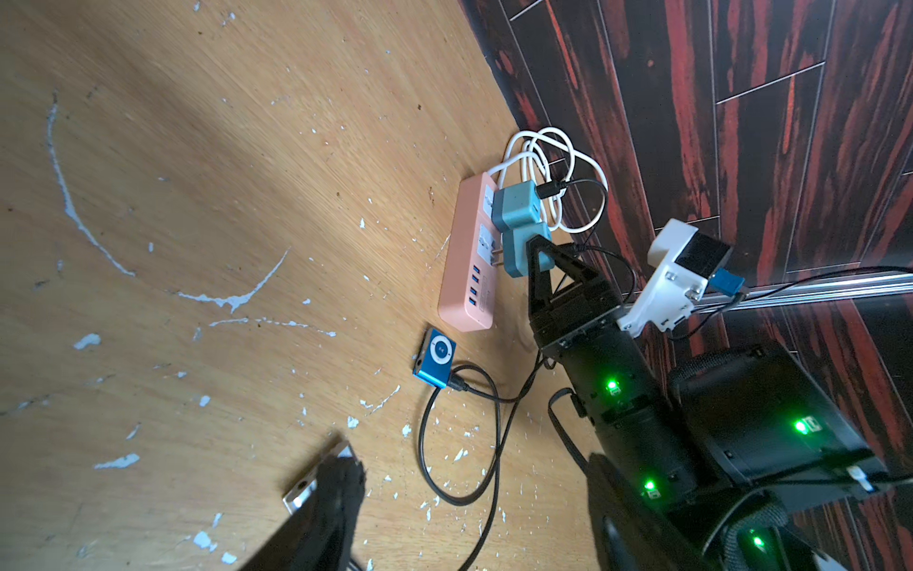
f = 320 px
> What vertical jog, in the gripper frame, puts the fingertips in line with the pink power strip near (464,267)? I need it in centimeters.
Down by 3.2 cm.
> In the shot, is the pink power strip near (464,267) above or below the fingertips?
Above.
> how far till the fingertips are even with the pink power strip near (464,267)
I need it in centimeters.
21.8 cm.
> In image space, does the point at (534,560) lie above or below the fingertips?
Below.
